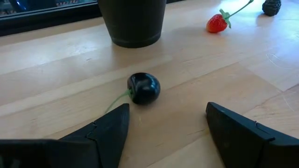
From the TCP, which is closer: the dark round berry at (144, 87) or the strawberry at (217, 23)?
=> dark round berry
